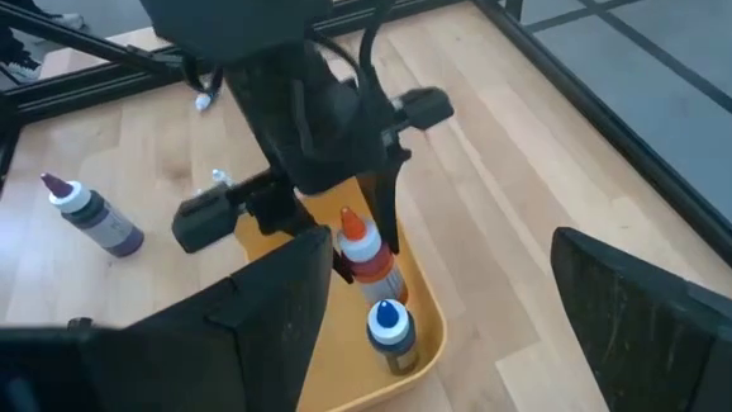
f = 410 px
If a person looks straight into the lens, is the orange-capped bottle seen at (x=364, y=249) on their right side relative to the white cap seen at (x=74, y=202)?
No
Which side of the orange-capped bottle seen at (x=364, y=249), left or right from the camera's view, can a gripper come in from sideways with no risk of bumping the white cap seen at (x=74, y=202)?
Right
